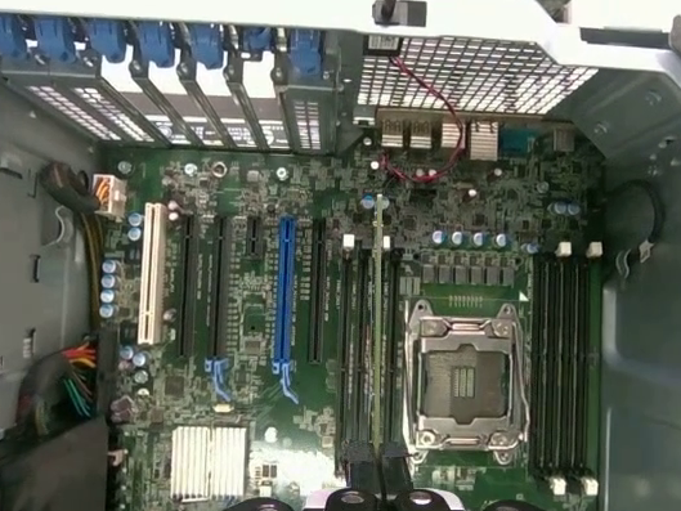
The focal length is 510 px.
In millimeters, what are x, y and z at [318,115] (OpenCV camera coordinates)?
(-11, -70, 256)

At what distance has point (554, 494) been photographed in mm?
316

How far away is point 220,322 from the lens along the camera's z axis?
316mm

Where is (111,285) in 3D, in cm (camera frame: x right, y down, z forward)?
(-14.1, 1.8, 31.3)

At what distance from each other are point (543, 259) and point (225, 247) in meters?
0.204

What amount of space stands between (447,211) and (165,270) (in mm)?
183

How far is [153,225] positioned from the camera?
312mm

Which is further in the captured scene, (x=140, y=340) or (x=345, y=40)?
(x=140, y=340)

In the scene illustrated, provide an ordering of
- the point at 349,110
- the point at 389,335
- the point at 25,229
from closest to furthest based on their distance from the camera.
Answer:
the point at 25,229 → the point at 349,110 → the point at 389,335

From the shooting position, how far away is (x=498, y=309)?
32.4 cm

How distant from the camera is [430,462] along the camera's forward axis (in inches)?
12.44

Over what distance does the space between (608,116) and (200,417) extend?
28.9cm

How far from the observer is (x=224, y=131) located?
0.294m

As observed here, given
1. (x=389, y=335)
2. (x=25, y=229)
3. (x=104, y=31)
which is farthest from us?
(x=389, y=335)

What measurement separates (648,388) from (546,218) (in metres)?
0.118

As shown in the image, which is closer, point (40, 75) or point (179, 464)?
point (40, 75)

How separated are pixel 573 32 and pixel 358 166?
15.7cm

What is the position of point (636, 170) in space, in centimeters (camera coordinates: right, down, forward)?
(17.3, -5.0, 29.2)

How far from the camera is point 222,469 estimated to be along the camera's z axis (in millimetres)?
307

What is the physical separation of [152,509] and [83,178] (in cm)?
20.8

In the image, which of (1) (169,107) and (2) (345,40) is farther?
(1) (169,107)

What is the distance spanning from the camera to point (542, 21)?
0.611 ft

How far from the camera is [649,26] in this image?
200 mm
